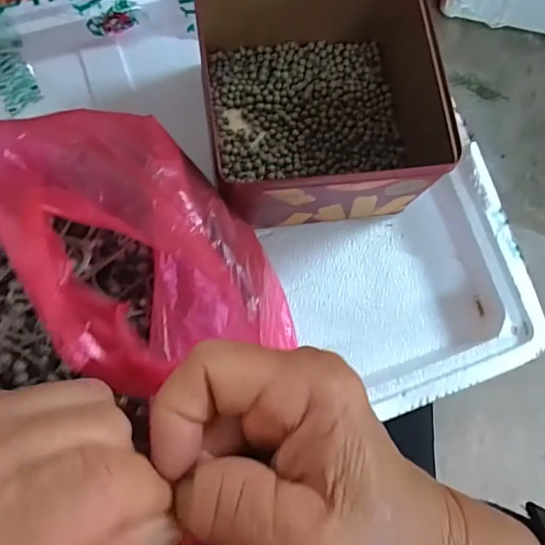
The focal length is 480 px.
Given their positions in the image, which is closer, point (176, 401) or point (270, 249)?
point (176, 401)

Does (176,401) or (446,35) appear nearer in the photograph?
(176,401)

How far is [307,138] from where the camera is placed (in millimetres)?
466

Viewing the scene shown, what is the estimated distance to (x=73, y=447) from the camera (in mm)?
138

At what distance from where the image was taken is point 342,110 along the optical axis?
1.543ft

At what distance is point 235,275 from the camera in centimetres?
32.4

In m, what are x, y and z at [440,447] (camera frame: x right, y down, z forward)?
(0.327, 0.340, 0.955)

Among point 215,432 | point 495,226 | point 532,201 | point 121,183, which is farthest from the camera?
point 532,201

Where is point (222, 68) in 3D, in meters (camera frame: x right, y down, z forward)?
(-0.050, -0.204, 0.474)

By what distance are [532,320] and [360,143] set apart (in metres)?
0.221

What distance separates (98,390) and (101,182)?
156 millimetres

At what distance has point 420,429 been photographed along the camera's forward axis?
1.575 feet

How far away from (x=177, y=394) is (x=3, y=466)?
0.050m

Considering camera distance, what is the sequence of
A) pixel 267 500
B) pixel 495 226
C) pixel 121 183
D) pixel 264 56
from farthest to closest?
pixel 264 56 → pixel 495 226 → pixel 121 183 → pixel 267 500

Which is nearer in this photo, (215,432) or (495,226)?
(215,432)

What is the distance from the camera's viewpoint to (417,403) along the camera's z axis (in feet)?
1.328

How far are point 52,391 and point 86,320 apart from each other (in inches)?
1.87

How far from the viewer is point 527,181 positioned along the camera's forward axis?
103.5 centimetres

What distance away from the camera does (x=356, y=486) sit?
0.471ft

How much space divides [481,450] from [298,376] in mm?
941

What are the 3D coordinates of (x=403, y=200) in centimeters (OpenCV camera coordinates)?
(12.0, -6.6, 44.2)

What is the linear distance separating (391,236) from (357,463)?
358 millimetres

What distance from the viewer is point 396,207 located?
45.4 cm
